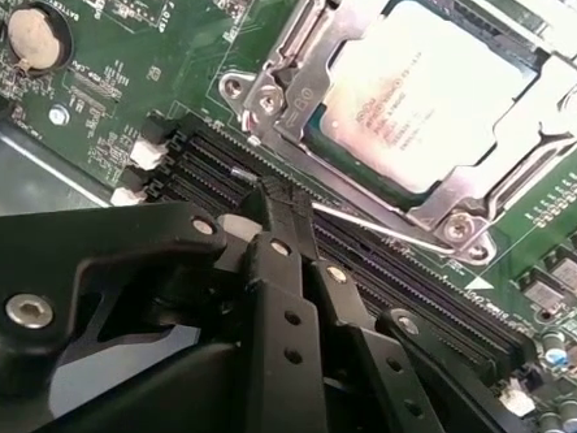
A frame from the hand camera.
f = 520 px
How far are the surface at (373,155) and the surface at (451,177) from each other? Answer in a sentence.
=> The direct distance between the surface at (373,155) and the surface at (451,177) works out to 2.3 cm.
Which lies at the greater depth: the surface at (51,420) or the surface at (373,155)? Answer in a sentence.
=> Of the surface at (51,420) and the surface at (373,155), the more distant from the viewpoint is the surface at (373,155).
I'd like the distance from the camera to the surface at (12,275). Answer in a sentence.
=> The surface at (12,275) is at a depth of 7.0 cm.
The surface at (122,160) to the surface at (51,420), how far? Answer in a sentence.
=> The vector from the surface at (122,160) to the surface at (51,420) has a length of 13.4 cm.
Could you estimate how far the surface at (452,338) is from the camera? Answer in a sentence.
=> The depth at the surface at (452,338) is 18.3 cm.
